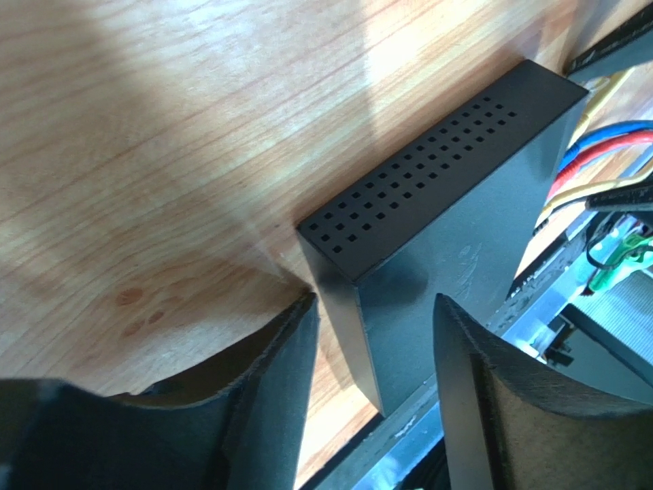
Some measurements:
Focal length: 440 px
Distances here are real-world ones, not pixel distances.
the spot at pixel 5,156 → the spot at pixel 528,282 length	43 cm
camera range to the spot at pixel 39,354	9 cm
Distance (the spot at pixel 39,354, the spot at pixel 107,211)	4 cm
